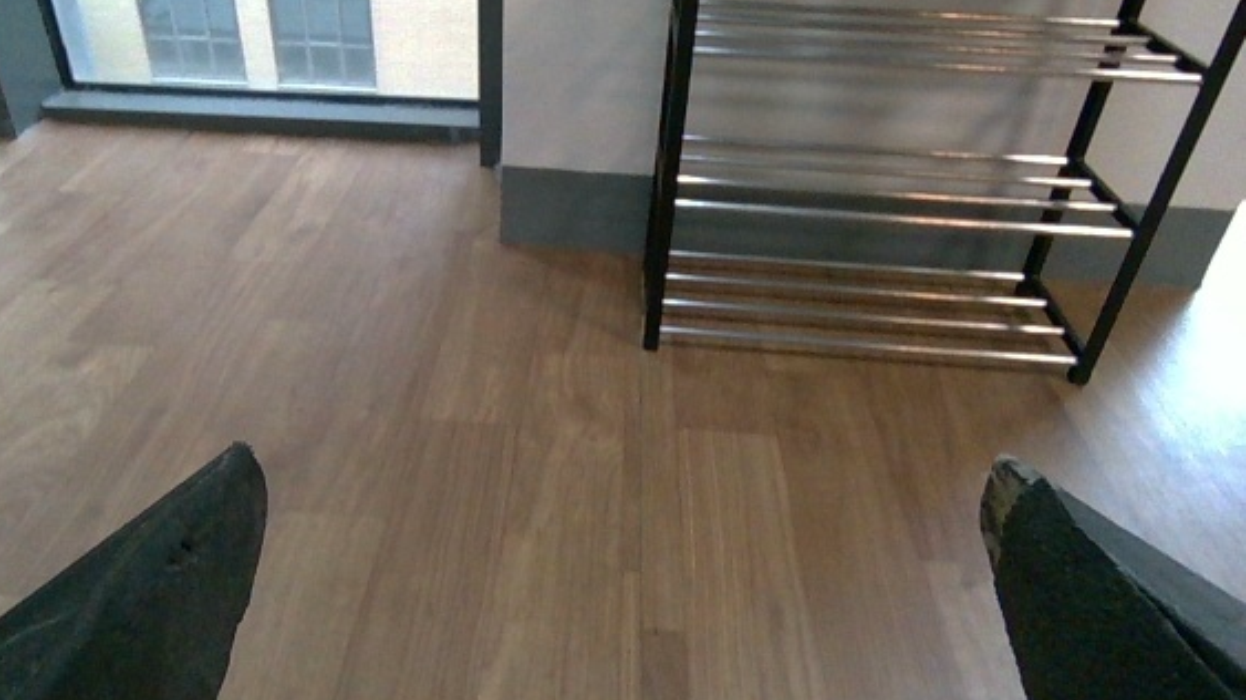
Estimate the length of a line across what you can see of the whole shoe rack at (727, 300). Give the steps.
Physical size ≈ 50.0 cm
Opposite edges: (667, 56), (1208, 112)
Size in pixels = √((1208 - 667)² + (112 - 56)²) = 544 px
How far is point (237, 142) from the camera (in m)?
1.480
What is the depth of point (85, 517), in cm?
75.9
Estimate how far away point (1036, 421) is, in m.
0.874
